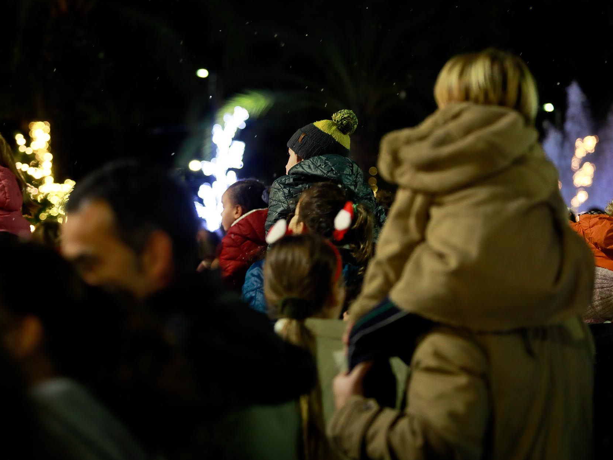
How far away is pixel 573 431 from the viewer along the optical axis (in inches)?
87.2

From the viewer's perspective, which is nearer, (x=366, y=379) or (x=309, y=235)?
(x=366, y=379)

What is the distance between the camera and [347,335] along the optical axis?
2.25 m

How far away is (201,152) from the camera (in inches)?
1123

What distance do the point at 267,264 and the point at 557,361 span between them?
3.59 feet

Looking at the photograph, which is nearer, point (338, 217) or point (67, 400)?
point (67, 400)

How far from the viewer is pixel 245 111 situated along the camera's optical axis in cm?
706

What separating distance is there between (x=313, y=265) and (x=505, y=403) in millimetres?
893

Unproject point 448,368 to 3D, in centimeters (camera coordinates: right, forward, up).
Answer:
(39, 206, -38)

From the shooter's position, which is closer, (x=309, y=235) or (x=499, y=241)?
(x=499, y=241)

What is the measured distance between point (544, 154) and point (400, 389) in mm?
927

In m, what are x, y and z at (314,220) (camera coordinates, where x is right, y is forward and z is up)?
(0.04, 3.84, 0.05)

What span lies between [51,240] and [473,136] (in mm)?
2395

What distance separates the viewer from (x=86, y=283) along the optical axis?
5.30ft

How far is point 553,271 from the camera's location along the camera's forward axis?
2.09 metres

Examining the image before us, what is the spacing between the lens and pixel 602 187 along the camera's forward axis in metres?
25.4

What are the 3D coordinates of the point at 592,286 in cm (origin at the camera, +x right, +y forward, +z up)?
(82, 217, -16)

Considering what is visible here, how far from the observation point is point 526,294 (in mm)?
2040

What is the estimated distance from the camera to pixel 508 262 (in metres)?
2.02

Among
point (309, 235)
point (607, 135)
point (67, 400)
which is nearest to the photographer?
point (67, 400)

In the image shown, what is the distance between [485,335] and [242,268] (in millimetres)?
2920

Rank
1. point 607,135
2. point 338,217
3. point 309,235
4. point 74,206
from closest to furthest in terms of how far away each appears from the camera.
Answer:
point 74,206 → point 309,235 → point 338,217 → point 607,135

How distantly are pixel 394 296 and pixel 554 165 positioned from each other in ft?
2.28
